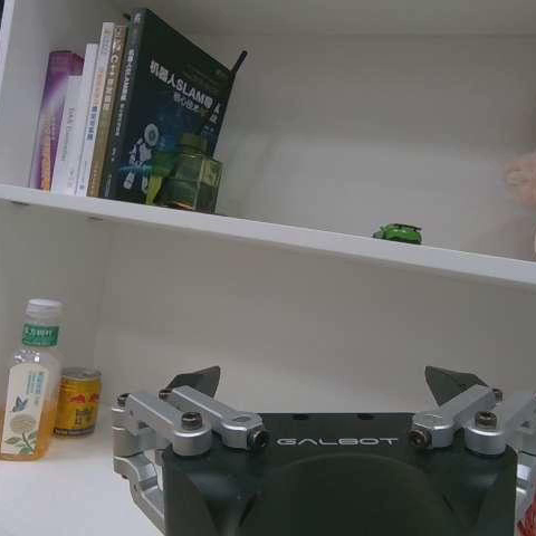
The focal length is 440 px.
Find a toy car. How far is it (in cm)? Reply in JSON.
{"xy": [399, 233], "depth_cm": 44.3}
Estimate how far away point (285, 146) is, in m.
0.697
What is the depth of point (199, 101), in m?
0.678
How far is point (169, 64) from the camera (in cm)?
61.1
